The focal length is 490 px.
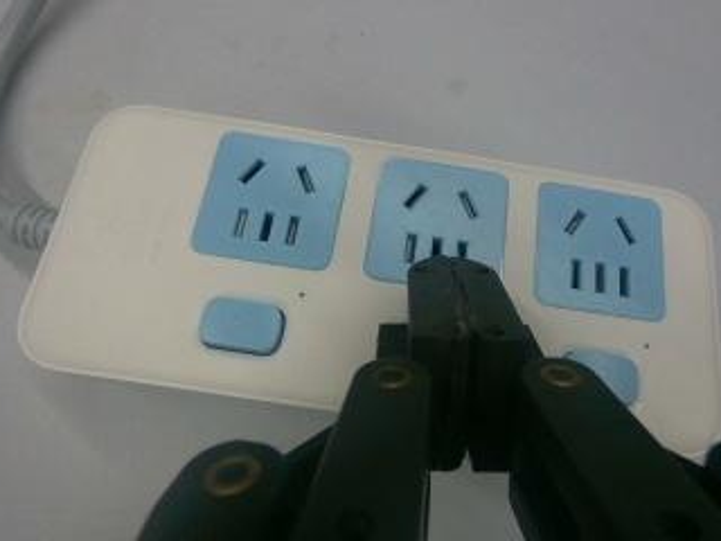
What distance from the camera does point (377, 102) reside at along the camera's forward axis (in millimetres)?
171

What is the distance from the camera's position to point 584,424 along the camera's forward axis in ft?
0.193

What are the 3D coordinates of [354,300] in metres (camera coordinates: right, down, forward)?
(-0.001, 0.007, 0.117)

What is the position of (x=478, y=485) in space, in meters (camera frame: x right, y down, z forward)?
(0.033, 0.059, 0.132)

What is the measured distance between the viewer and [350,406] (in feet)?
0.217

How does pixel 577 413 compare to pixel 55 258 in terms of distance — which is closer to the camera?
pixel 577 413

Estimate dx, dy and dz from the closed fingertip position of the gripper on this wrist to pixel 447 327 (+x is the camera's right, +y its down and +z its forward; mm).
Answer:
(-5, 3, -34)

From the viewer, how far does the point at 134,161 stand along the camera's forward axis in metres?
0.130

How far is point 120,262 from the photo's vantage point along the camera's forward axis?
0.122m

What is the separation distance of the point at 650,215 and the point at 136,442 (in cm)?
15.1

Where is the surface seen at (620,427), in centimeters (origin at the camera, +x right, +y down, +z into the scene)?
(3.2, 1.9, 5.8)

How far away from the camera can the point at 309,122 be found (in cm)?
16.9

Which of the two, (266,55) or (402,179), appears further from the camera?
(266,55)

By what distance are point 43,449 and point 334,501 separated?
4.71 inches

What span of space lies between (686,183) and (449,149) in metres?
0.084

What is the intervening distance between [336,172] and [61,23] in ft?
0.419

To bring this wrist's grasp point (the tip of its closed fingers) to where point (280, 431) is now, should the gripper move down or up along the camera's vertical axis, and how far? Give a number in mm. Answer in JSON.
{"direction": "down", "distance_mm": 38}

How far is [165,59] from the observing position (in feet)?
0.580

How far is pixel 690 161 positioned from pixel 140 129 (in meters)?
0.177

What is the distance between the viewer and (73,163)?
164 mm

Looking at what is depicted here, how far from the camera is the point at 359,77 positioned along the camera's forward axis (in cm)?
17.5

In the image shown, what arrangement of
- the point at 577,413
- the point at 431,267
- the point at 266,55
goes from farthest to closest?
the point at 266,55 → the point at 431,267 → the point at 577,413

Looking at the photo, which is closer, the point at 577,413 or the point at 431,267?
the point at 577,413

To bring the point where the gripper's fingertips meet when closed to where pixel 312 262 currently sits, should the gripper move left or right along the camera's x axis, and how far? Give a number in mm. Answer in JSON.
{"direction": "left", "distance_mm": 31}

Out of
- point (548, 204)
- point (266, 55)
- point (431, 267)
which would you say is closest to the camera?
point (431, 267)

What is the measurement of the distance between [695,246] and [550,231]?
0.039 metres

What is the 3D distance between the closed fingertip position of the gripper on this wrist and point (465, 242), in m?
0.019
